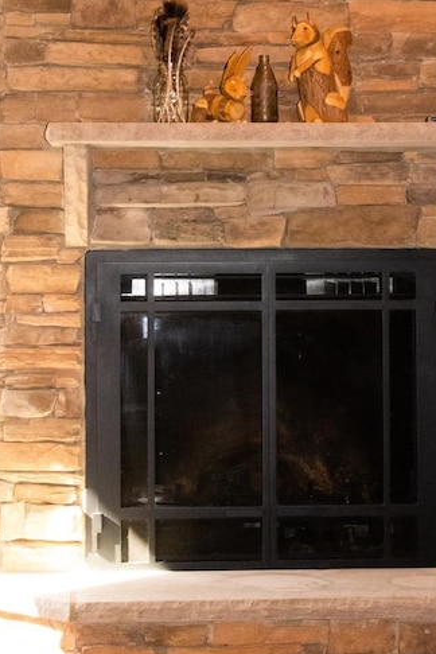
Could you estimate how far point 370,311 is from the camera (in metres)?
4.31

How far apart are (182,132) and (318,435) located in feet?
3.27

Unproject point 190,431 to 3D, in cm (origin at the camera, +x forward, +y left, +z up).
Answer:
(431, 8, -31)

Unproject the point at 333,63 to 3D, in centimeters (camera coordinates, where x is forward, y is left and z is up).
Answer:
(414, -33, 76)

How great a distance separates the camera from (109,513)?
4.28 m

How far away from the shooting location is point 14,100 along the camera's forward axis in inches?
167

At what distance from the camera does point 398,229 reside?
429 centimetres

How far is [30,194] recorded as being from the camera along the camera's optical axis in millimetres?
4252

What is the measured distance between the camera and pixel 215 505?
4.30m

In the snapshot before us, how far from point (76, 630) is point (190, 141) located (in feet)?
4.52

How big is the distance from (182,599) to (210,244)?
3.39 ft

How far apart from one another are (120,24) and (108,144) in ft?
1.34

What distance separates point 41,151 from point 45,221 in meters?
0.21

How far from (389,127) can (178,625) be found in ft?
4.90

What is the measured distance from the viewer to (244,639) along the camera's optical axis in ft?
12.9

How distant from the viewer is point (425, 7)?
4.26 metres

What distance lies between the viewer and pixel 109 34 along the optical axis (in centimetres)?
424

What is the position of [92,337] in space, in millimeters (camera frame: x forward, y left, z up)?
(4280, 371, -29)
